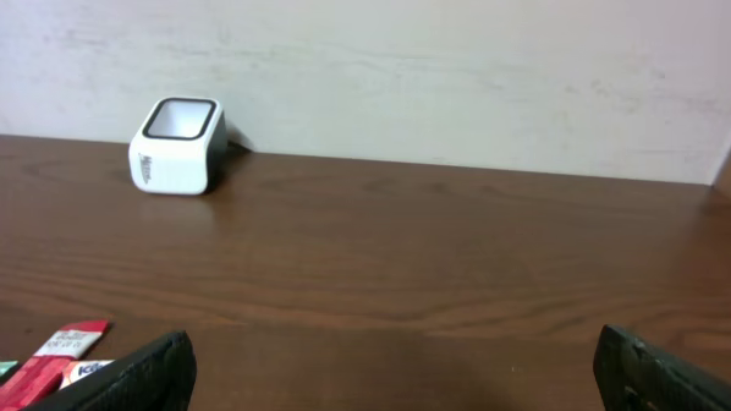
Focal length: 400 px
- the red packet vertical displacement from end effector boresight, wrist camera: Down 125 mm
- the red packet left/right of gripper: Left
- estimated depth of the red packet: 247 mm
